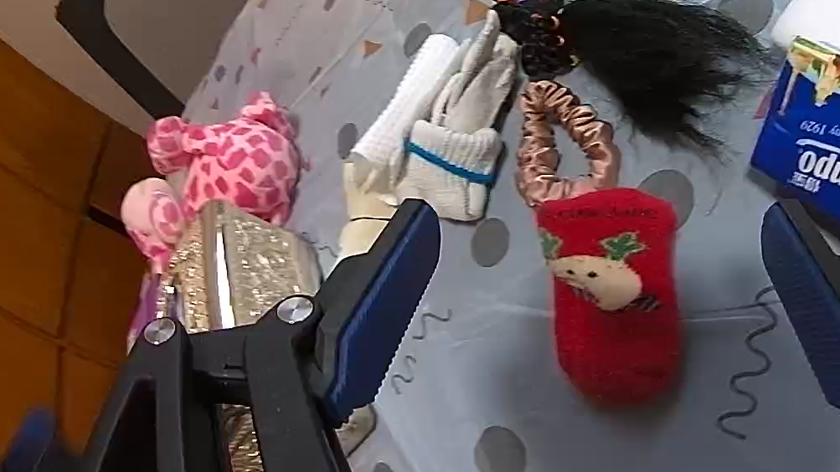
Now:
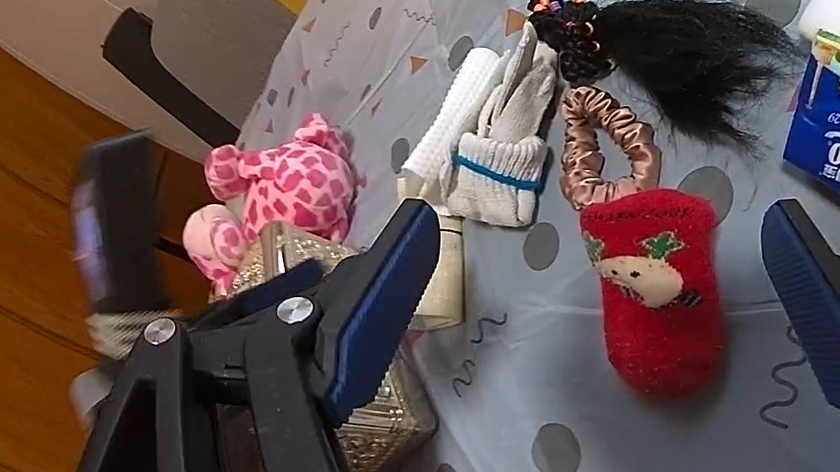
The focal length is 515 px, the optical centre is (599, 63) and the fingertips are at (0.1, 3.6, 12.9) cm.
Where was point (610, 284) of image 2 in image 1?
[564, 285]
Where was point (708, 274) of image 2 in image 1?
[667, 278]
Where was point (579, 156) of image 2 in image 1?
[536, 152]
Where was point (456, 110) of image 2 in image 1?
[410, 97]
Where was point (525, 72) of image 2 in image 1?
[484, 62]
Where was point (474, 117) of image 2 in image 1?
[428, 105]
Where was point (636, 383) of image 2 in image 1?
[587, 388]
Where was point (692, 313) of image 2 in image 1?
[649, 318]
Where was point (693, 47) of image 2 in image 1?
[664, 46]
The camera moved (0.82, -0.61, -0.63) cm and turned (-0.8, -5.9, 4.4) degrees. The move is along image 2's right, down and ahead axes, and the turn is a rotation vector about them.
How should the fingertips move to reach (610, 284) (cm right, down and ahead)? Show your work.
Same point in image 1: (564, 285)
Lens distortion: too large to triangulate
Depth: about 21.3 cm
Right of the camera: about 0.5 cm
Down from the camera: about 9.8 cm
Offset = (right, down, depth) - fingertips = (0.5, 9.8, 21.3) - (0.1, 3.6, 12.9) = (0.4, 6.2, 8.4) cm
Between the fingers? no
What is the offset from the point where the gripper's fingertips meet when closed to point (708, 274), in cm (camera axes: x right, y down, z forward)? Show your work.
Same point in image 1: (667, 278)
Lens distortion: too large to triangulate
Depth: about 18.6 cm
Right of the camera: about 4.2 cm
Down from the camera: about 8.2 cm
Offset = (right, down, depth) - fingertips = (4.2, 8.2, 18.6) - (0.1, 3.6, 12.9) = (4.1, 4.6, 5.7) cm
Between the fingers? no
